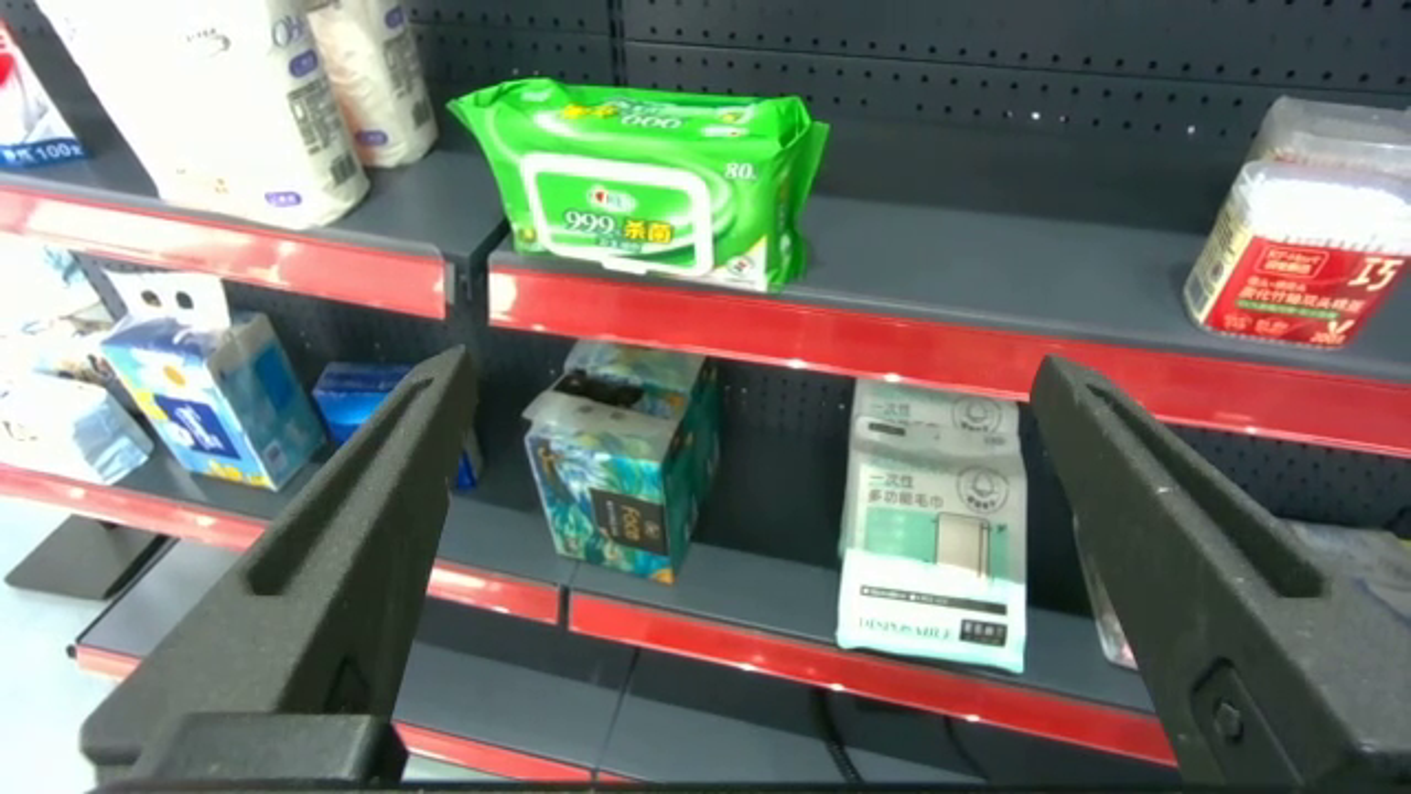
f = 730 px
Question: Which arrow key, left or right, moves a cursor on this image from the white pack seen at (203, 69) toward the green wipes pack seen at (653, 179)?
Answer: right

Question: Suppose the green wipes pack seen at (653, 179) leans over sideways onto the white pack seen at (203, 69). Which side of the green wipes pack seen at (653, 179) should be propped, right or left, camera's view?
Answer: left

Question: Is the left half of the image free of the teal box seen at (208, 378)?
Answer: no

